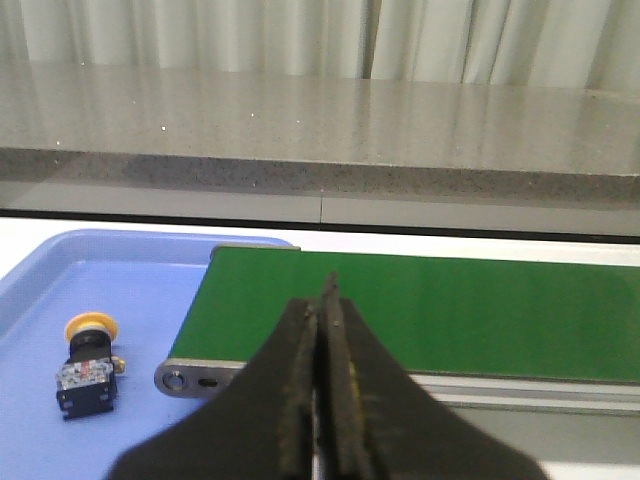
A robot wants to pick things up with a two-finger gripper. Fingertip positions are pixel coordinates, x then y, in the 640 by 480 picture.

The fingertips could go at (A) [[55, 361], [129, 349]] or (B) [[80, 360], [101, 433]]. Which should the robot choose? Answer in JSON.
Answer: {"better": "A", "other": "finger_hits_object"}

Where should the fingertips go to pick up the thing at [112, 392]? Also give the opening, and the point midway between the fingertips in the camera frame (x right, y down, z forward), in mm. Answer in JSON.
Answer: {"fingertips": [[48, 374], [138, 341]], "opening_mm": 67, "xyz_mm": [-178, 110, 390]}

